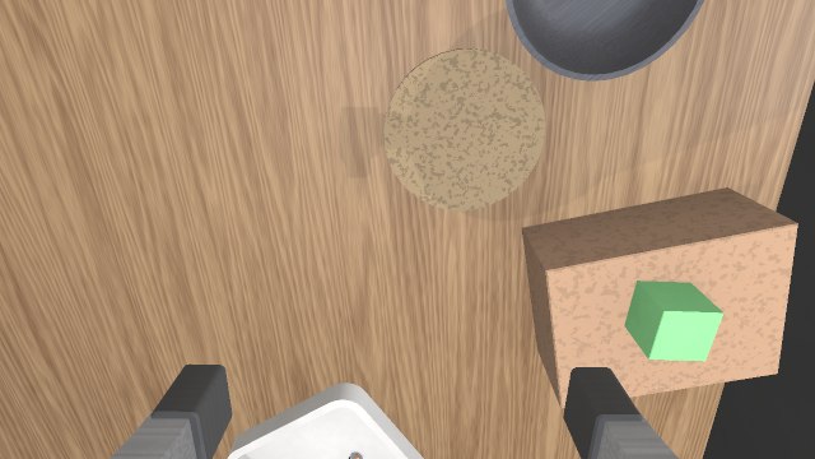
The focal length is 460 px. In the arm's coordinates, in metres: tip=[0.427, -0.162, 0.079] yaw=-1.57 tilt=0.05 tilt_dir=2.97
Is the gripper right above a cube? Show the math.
Cube: at (673, 320)
Going straight down, the gripper lands at: (404, 180)
Gap right in the picture: about 0.125 m
Gap up in the picture: about -0.039 m
Picture right, in the arm's axes = (cos(yaw), sin(yaw)) = (cos(-1.57), sin(-1.57)) = (0.001, -1.000)
Picture up, in the arm's axes = (-sin(yaw), cos(yaw)) = (1.000, 0.001)
Move = gap right * picture right + gap up * picture up = 0.125 * (0.001, -1.000) + (-0.039) * (1.000, 0.001) = (-0.039, -0.125) m
New position = tip + move = (0.427, -0.162) + (-0.039, -0.125) = (0.388, -0.287) m
Length of the move = sqrt((-0.039)^2 + (-0.125)^2) = 0.131 m
Lined up (within 0.02 m)? 0.131 >= 0.02, so no
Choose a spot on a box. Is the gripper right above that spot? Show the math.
Box: at (661, 247)
Going straight down, the gripper lands at: (404, 180)
Gap right in the picture: about 0.129 m
Gap up in the picture: about -0.016 m
Picture right, in the arm's axes = (cos(yaw), sin(yaw)) = (cos(-1.57), sin(-1.57)) = (0.001, -1.000)
Picture up, in the arm's axes = (-sin(yaw), cos(yaw)) = (1.000, 0.001)
Move = gap right * picture right + gap up * picture up = 0.129 * (0.001, -1.000) + (-0.016) * (1.000, 0.001) = (-0.016, -0.129) m
New position = tip + move = (0.427, -0.162) + (-0.016, -0.129) = (0.411, -0.291) m
Length of the move = sqrt((-0.016)^2 + (-0.129)^2) = 0.130 m
Lined up (within 0.02 m)? 0.130 >= 0.02, so no
